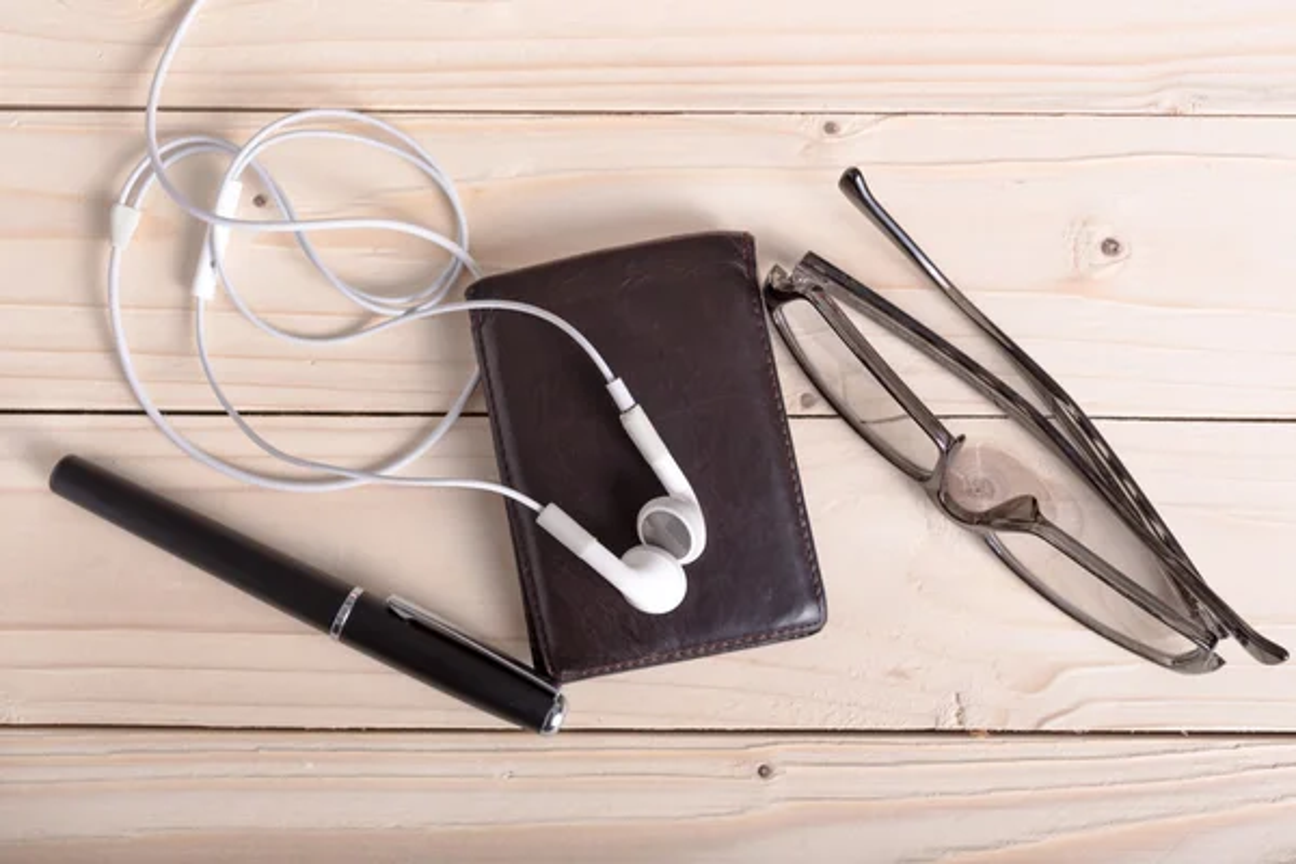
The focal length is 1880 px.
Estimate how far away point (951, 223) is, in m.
0.458
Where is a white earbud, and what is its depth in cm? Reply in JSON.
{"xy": [679, 500], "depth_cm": 42.6}
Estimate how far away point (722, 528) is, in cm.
43.3
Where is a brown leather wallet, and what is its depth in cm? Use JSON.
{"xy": [608, 480], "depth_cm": 43.5}
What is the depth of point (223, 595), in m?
0.453
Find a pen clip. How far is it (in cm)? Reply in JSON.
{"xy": [461, 638], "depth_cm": 44.1}
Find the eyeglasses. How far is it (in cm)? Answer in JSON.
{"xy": [999, 459], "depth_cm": 45.7}
